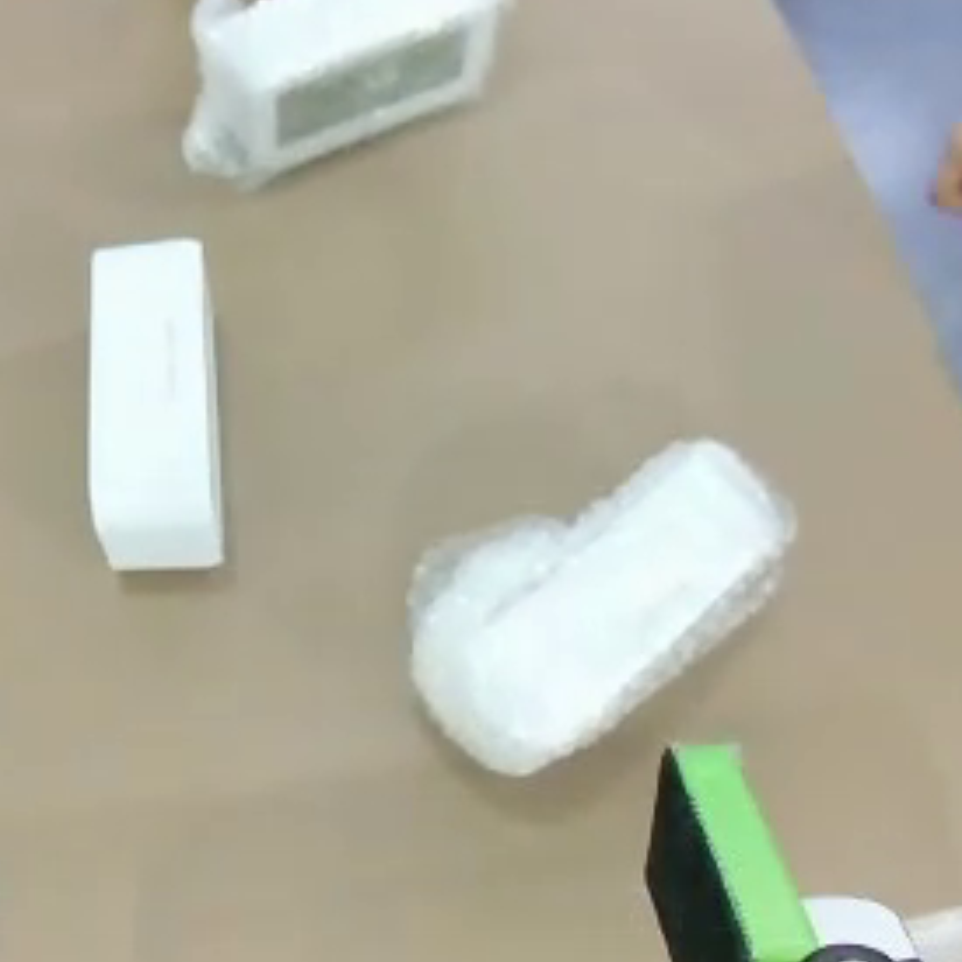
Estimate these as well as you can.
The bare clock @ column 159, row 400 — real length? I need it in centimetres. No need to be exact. 14 cm
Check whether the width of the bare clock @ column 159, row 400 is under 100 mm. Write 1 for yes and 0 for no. 1
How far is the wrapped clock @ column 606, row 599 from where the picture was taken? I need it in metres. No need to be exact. 0.45 m
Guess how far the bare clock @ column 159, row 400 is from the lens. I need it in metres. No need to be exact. 0.51 m
